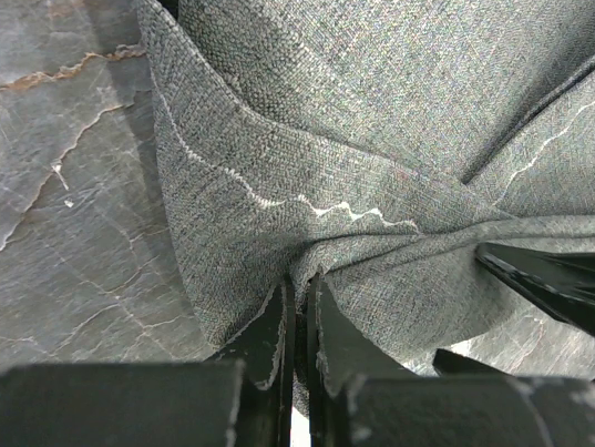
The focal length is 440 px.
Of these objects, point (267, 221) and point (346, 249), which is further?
point (346, 249)

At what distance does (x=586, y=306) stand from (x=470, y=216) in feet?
0.191

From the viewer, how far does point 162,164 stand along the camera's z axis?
118 millimetres

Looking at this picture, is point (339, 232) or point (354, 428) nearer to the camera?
point (354, 428)

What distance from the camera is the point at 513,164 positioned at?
0.193 m

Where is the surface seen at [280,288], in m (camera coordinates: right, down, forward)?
(-0.005, 0.019, 0.128)

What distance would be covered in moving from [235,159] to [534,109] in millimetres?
148

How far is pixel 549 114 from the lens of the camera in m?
0.191

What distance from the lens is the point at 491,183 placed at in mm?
190

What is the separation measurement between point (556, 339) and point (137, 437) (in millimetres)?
318

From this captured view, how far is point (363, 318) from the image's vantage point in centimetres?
15.3

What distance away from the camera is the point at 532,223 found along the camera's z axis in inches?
7.75

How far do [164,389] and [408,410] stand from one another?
19 mm

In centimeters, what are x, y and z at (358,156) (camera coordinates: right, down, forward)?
(1.9, -2.1, 13.6)

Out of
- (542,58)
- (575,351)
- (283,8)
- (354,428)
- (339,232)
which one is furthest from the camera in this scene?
(575,351)

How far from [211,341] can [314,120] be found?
79mm

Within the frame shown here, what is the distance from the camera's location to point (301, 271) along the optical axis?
0.461 ft

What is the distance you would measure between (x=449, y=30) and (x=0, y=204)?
0.155 m

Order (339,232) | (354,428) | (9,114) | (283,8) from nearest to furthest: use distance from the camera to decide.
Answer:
(354,428) → (9,114) → (283,8) → (339,232)

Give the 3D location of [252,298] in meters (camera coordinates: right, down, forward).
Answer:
(-0.015, 0.025, 0.144)

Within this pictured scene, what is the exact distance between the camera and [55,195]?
114mm

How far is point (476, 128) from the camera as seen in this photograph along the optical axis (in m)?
0.180

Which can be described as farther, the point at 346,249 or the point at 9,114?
the point at 346,249
